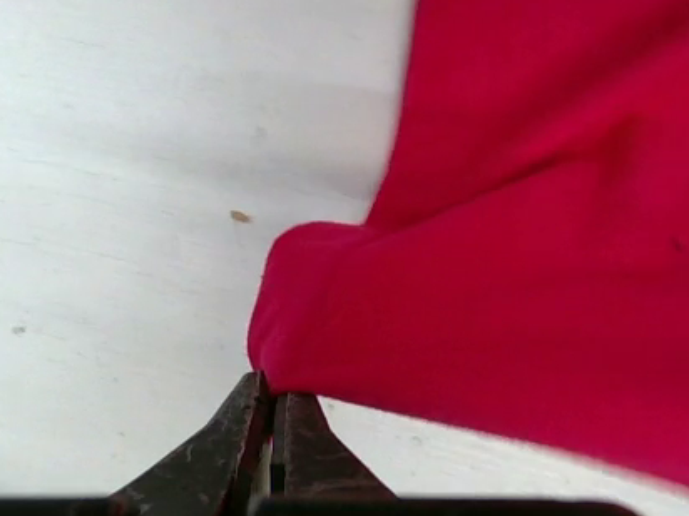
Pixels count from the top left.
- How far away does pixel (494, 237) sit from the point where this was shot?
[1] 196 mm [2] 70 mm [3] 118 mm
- 1
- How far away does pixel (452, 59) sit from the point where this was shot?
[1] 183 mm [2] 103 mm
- 1
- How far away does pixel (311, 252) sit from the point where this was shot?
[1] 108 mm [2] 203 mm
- 2
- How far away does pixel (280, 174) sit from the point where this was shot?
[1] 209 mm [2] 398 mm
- 1
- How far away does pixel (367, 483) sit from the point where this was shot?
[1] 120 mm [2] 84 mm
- 2
